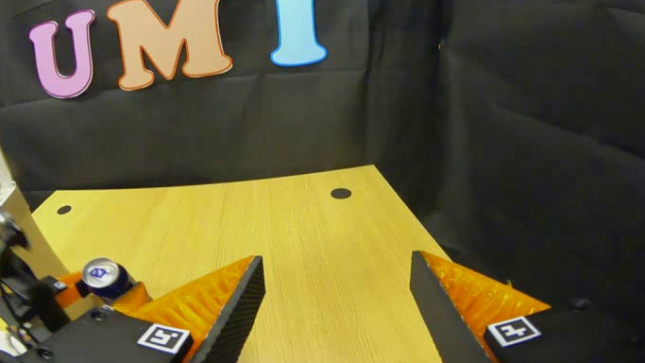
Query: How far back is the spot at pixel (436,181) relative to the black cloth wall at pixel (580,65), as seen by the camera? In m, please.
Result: The gap is 0.657 m.
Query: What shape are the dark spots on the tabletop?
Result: Round, like flat ovals from this angle
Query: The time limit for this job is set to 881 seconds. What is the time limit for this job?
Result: The time limit is 881 seconds.
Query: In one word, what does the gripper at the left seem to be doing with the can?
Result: Holding
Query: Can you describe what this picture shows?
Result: A gripper with orange and black fingers faces a light wooden table in front of black cloth with colourful letters on it, while a second gripper at the left holds a can.
